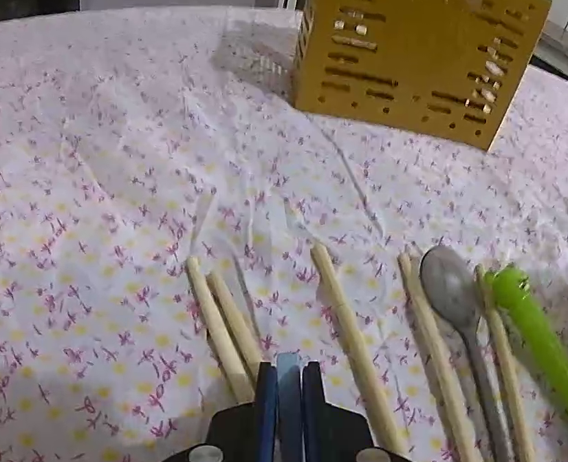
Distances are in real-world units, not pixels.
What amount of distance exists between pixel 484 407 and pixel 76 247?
0.18 meters

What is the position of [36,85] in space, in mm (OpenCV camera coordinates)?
(-173, -107, 251)

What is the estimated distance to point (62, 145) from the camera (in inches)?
8.14

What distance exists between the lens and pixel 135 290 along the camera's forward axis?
0.15 m

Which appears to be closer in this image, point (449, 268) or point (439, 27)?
point (449, 268)

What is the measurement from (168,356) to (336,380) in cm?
5.9

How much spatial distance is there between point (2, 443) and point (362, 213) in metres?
0.18

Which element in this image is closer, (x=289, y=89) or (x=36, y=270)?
(x=36, y=270)

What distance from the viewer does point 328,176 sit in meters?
0.23

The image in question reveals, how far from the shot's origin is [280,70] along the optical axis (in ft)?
1.04

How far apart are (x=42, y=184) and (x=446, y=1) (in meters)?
0.25

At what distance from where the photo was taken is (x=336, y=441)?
0.08 metres

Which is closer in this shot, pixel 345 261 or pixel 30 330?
pixel 30 330

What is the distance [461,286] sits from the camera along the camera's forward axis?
0.17 m

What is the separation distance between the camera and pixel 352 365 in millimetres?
147

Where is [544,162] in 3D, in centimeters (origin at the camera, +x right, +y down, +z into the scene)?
(21.5, -6.2, 30.2)

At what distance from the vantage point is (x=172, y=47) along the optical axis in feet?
1.04

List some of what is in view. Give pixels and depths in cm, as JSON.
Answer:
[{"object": "metal spoon", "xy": [450, 287], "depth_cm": 16.9}, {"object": "green-handled fork", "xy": [542, 356], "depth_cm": 15.2}, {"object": "tablecloth", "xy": [12, 246], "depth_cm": 15.5}, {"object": "yellow slotted utensil holder", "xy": [416, 39], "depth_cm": 24.1}]
